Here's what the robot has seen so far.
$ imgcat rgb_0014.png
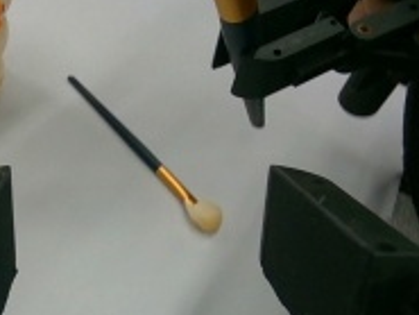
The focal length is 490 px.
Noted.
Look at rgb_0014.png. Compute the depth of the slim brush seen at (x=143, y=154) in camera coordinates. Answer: 357 mm or so.
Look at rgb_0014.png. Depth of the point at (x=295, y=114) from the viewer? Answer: Roughly 512 mm from the viewpoint.
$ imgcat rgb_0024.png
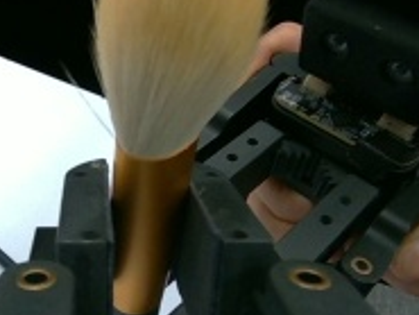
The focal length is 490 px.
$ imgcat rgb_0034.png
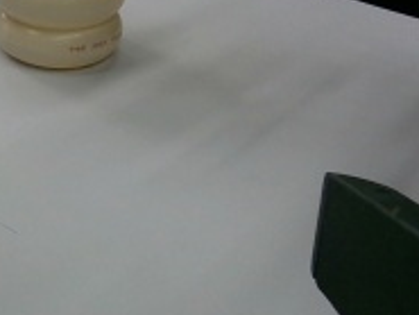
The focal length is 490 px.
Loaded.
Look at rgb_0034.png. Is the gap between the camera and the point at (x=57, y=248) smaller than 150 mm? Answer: no
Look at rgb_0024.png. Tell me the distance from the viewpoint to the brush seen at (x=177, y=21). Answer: Somewhere near 63 mm.
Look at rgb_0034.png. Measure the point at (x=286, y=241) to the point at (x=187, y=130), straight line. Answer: Roughly 104 mm.
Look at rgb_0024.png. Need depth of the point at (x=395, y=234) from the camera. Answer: The camera is 144 mm from the point at (x=395, y=234).
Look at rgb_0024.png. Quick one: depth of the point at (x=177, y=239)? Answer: Somewhere near 92 mm.
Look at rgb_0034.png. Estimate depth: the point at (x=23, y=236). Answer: The depth is 228 mm.
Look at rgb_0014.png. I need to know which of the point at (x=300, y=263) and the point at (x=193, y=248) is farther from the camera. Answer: The more distant is the point at (x=193, y=248).
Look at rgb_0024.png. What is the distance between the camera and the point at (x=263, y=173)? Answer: 177 mm, roughly.
